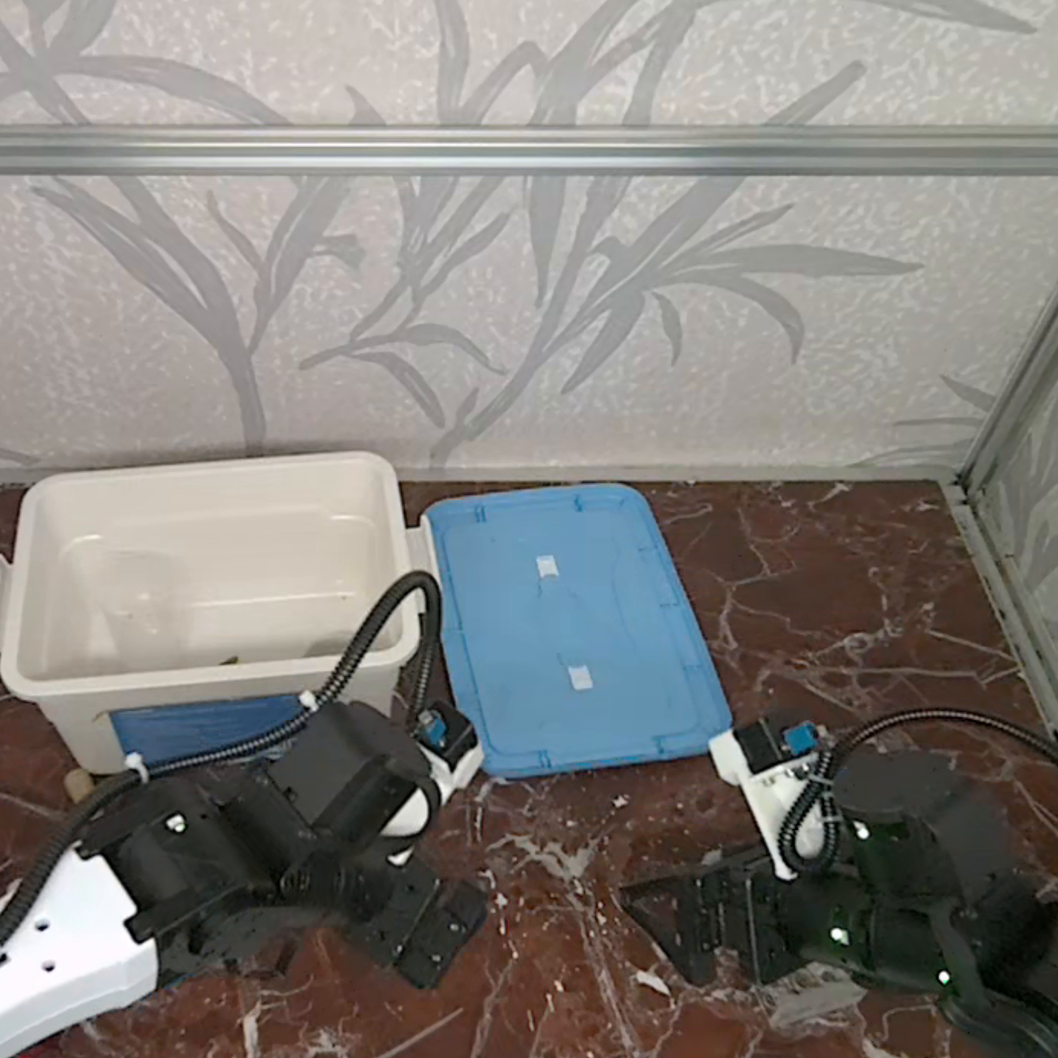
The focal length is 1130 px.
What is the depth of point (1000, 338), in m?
1.151
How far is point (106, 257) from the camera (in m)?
1.073
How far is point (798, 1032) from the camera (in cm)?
86.5
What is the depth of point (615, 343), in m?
1.164
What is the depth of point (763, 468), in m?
1.283
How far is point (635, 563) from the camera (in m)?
1.151
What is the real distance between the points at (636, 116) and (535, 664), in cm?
49.8
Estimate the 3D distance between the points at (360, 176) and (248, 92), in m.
0.121
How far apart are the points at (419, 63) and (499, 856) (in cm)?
66.9
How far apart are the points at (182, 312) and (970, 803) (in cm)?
84.3
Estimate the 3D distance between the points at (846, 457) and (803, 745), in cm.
73.1
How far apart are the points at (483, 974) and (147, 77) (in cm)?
78.4
